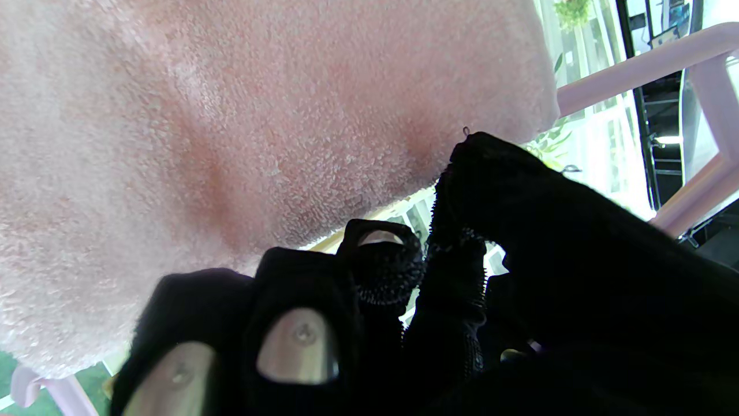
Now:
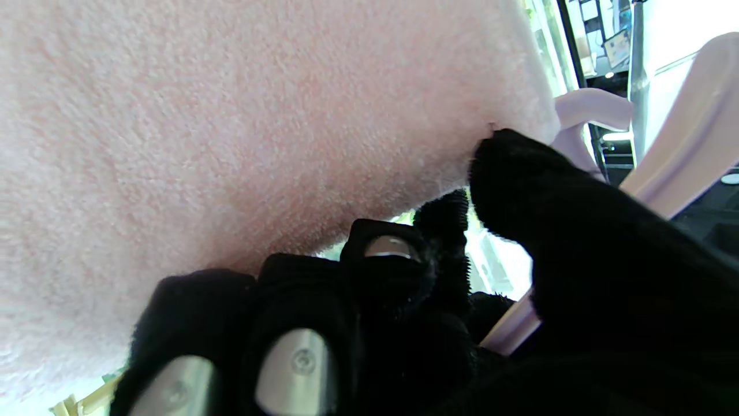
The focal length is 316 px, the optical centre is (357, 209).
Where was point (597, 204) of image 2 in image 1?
on the gripper
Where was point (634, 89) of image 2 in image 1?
[686, 86]
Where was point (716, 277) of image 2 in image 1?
on the gripper
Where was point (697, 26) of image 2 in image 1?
out of view
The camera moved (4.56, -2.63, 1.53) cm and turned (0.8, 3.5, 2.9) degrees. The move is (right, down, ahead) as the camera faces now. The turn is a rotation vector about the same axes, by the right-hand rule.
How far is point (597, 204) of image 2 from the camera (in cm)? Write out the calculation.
In image 1: it moves with the camera, so can't triangulate
Depth by eye: about 6.2 cm
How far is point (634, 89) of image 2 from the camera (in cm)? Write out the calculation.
In image 1: (686, 86)
Lens distortion: too large to triangulate
Depth by eye: about 117.7 cm
